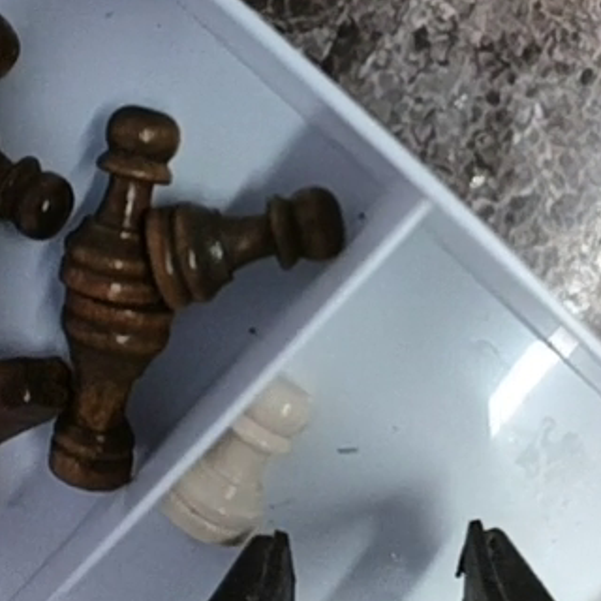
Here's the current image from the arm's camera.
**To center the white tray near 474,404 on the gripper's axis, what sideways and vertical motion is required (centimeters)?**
1.6 cm right / 1.6 cm up

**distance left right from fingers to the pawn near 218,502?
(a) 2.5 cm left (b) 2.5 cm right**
a

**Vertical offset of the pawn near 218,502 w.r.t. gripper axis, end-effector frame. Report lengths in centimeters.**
0.9 cm up

